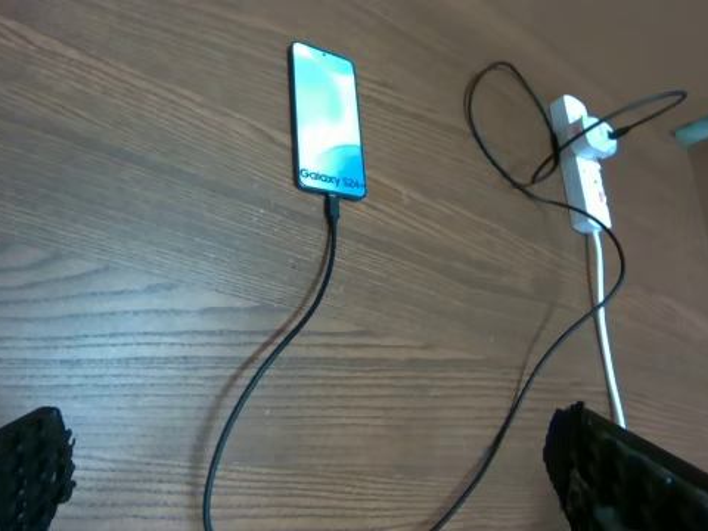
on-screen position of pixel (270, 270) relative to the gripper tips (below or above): above
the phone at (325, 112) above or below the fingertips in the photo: above
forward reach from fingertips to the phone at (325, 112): 40.9 cm
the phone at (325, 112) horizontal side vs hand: right
